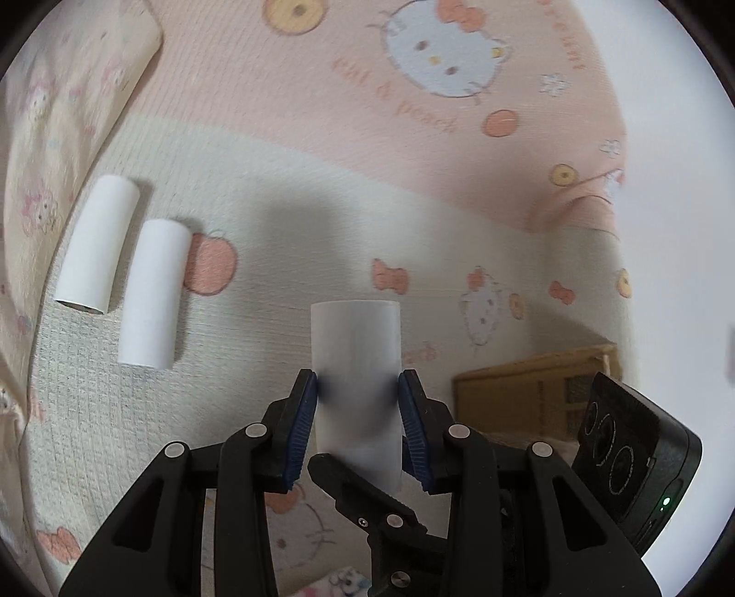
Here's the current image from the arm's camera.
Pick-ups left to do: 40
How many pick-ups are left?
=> There are 40 pick-ups left.
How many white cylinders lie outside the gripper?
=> Two cylinders
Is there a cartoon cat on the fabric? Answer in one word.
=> Yes
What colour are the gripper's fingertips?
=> The gripper's fingertips are blue.
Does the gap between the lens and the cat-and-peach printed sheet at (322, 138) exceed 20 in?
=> no
